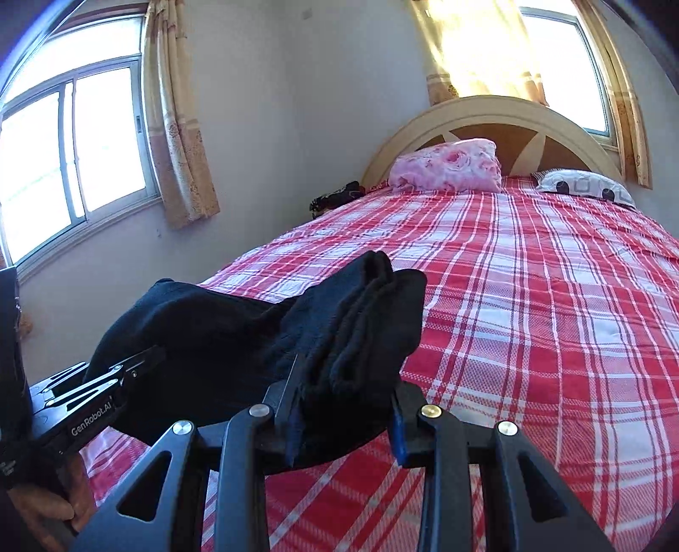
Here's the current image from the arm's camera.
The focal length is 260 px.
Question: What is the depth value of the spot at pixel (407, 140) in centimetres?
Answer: 145.7

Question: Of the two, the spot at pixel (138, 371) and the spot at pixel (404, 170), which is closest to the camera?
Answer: spot at pixel (138, 371)

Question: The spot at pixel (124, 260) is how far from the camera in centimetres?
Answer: 97.9

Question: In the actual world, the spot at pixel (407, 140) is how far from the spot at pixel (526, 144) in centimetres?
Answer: 78.1

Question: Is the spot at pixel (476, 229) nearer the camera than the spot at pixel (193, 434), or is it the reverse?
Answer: spot at pixel (193, 434)

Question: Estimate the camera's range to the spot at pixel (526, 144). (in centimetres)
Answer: 106.2

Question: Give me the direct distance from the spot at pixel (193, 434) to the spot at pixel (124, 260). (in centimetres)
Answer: 141.7

